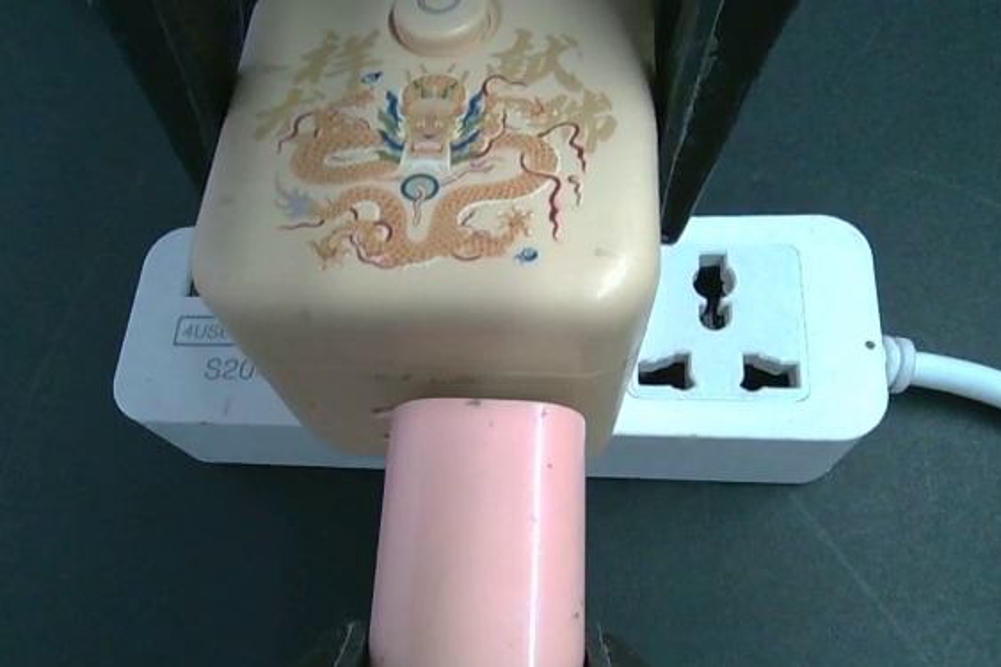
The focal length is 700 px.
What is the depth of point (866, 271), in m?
0.14
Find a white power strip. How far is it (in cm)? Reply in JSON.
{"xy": [760, 381], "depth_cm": 14.0}
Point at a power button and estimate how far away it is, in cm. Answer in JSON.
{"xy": [431, 27], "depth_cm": 8.9}
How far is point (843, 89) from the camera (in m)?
0.18
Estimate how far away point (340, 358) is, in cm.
9.0
